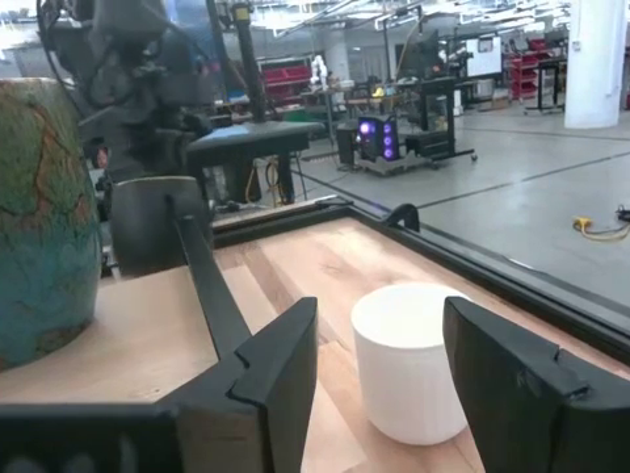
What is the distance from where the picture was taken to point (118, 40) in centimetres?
46.2

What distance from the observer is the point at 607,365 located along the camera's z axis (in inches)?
13.68

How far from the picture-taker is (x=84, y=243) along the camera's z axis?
0.687 feet

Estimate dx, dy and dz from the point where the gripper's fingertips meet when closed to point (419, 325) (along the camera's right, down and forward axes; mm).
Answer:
(55, 43, 183)

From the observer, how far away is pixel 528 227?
2932mm

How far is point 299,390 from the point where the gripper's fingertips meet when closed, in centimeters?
3.4

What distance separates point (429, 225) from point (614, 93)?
3.518 meters

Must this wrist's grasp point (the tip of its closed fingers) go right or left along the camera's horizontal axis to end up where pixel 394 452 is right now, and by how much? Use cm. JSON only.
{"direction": "right", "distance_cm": 4.0}

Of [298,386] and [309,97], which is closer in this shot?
[298,386]

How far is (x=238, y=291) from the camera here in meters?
0.583

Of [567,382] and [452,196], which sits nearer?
[567,382]

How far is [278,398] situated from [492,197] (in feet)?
12.655

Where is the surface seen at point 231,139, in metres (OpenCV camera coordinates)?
(-0.244, -0.285, 1.276)

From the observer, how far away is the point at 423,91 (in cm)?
474.0

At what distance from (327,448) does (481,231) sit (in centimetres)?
294.3

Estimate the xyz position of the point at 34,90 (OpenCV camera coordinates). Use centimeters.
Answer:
(-11.3, -5.9, 17.8)

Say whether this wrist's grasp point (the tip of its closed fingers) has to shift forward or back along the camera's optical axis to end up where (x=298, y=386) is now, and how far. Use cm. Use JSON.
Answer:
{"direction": "back", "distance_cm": 2.6}

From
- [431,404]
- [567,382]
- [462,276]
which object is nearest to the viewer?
[567,382]

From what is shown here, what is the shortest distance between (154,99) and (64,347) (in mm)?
354

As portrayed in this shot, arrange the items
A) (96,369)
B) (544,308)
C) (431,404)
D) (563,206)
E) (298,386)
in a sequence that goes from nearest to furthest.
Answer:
(298,386) → (96,369) → (431,404) → (544,308) → (563,206)

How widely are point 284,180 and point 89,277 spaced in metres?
1.328

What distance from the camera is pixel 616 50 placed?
15.284ft

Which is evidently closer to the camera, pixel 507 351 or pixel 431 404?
pixel 507 351

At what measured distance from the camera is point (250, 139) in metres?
1.294

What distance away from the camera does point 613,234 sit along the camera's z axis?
2.650 metres

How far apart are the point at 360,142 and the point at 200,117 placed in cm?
458.7

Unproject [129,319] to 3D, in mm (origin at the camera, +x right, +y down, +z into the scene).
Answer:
(-94, 42, 220)
